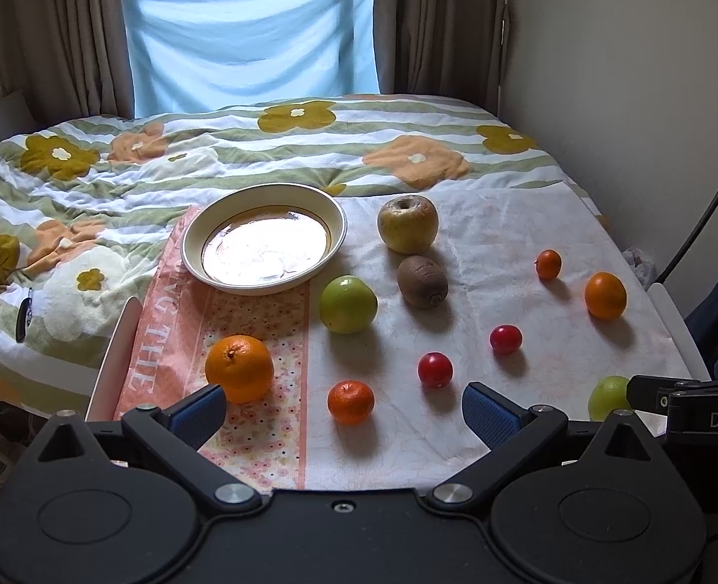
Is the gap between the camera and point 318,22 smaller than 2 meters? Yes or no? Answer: yes
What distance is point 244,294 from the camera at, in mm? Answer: Maybe 388 millimeters.
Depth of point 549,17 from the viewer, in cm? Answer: 95.6 centimeters, roughly.
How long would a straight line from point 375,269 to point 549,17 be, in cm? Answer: Straight line: 132.7 centimeters.
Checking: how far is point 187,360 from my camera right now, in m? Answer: 0.342 meters.
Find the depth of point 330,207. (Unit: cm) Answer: Estimated at 47.0 centimeters.
